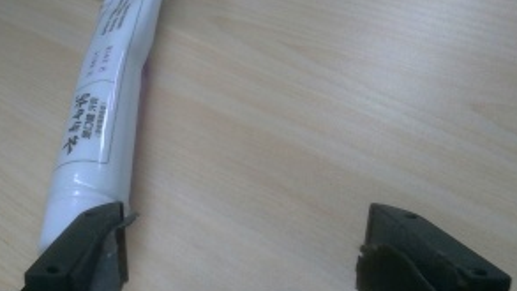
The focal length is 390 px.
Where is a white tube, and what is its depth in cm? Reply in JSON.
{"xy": [92, 177], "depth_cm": 13.9}
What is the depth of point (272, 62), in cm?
20.7
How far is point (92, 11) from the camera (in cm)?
24.9
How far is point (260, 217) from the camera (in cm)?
15.6
